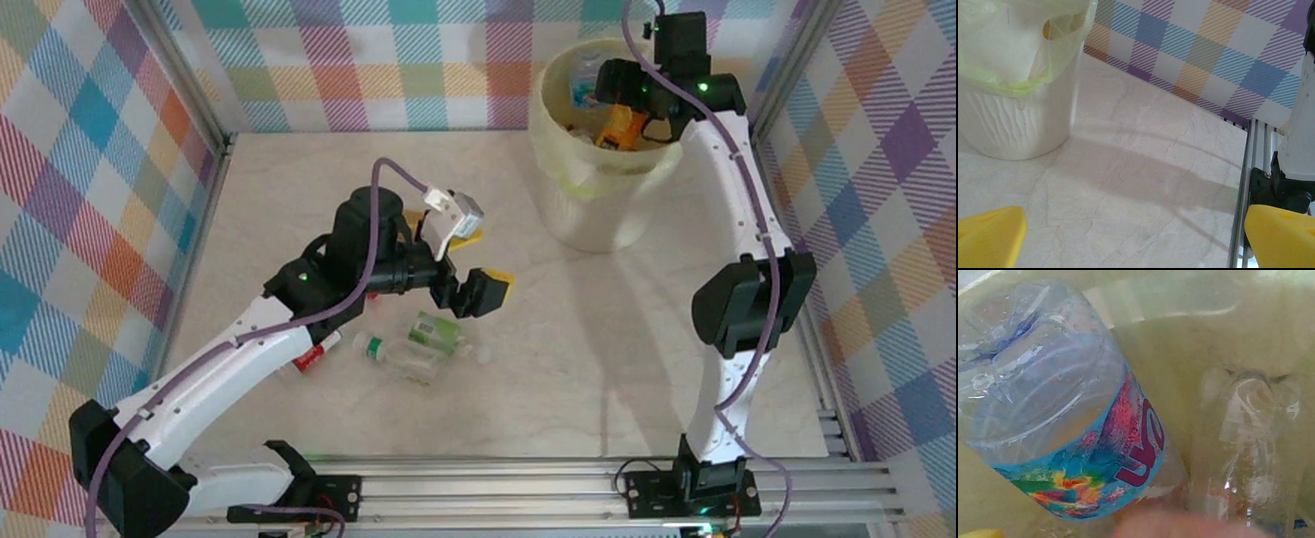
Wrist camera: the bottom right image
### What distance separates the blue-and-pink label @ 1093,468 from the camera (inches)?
5.8 in.

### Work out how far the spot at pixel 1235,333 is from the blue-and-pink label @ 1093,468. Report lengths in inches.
3.8 in.

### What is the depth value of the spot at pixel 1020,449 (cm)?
13.6 cm.

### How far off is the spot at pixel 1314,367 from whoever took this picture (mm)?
176 mm.

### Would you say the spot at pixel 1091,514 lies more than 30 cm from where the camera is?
No.

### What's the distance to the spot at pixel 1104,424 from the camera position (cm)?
14.2 cm.

